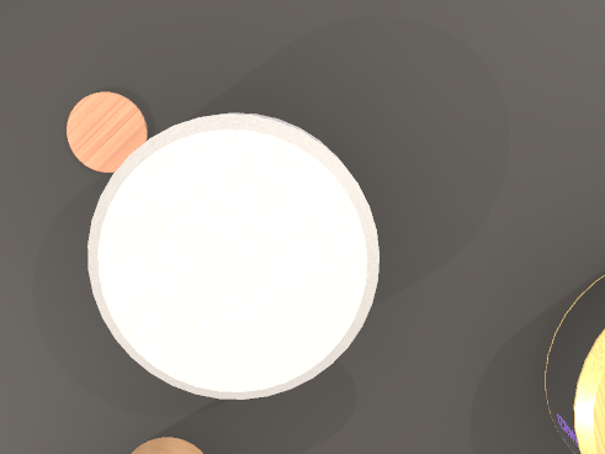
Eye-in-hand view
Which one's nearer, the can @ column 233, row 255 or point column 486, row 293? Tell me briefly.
The can @ column 233, row 255, it seems.
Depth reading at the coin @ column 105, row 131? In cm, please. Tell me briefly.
Roughly 23.4cm.
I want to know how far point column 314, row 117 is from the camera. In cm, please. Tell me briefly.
Approximately 23.7cm.
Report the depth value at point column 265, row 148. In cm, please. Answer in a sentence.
I'd estimate 20.3cm.
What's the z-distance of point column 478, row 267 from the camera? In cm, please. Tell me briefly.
Depth: 24.6cm.
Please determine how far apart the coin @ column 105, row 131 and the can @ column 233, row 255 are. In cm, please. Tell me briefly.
About 6.4cm.
